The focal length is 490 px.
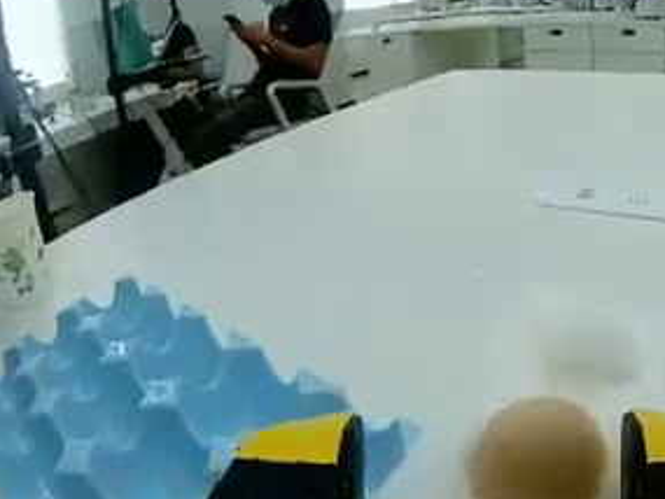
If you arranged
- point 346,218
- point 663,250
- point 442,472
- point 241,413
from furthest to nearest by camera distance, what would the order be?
point 346,218
point 663,250
point 241,413
point 442,472

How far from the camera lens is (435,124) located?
2.062 ft

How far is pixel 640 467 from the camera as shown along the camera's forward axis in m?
0.073

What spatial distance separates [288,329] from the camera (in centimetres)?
28.8

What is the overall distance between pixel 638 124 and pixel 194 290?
0.503 meters

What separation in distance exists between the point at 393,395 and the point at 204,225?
11.87 inches

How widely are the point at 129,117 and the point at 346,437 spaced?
208.6 centimetres

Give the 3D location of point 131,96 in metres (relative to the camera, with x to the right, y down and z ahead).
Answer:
(-0.872, -0.580, 1.874)

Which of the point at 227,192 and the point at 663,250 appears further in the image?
the point at 227,192

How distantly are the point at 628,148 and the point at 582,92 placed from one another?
0.289 m

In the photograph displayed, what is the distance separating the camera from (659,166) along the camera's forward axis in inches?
14.42

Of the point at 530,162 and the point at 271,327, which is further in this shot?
the point at 530,162

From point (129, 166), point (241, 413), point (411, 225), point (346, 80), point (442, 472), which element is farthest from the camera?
point (346, 80)

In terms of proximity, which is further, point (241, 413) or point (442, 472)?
point (241, 413)

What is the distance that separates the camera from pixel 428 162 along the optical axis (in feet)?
1.639

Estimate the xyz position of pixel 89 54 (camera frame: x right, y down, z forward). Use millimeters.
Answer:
(-2099, -1432, 3476)

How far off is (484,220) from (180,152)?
81.99 inches

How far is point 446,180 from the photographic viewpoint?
0.442 m

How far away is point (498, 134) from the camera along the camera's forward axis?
0.539 m

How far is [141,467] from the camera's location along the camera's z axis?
0.171 meters

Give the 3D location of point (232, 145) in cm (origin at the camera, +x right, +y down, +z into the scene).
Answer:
(-45.1, -43.0, 209.7)

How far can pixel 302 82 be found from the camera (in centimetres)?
202.9

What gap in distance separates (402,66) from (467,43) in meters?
0.726
